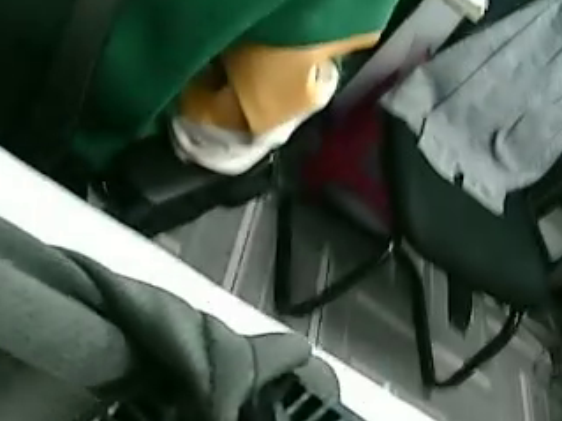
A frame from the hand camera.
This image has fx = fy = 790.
- less depth (pixel column 557, row 41 vs pixel column 455, row 293): pixel column 557, row 41
- pixel column 495, row 59 distance from viewpoint: 6 feet
- pixel column 413, row 228 distance from viewpoint: 5 feet
- pixel column 547, row 266 vs pixel column 20, row 145 farther: pixel column 547, row 266
- measured depth of pixel column 106, row 251: 2 feet
